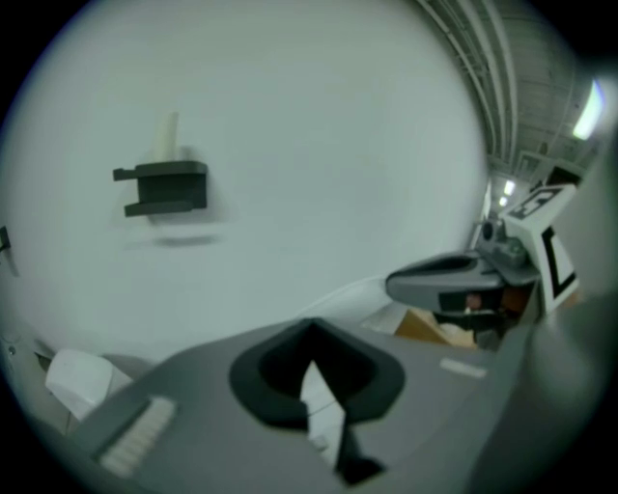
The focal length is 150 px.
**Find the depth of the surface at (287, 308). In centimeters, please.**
52.0 centimeters

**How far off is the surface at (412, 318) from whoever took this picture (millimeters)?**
538 millimeters

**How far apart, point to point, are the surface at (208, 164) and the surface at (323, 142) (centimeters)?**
28.8 centimeters

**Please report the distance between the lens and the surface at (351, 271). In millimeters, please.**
596 millimeters

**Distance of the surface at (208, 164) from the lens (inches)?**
9.8 inches

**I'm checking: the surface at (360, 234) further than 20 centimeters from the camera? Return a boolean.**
True

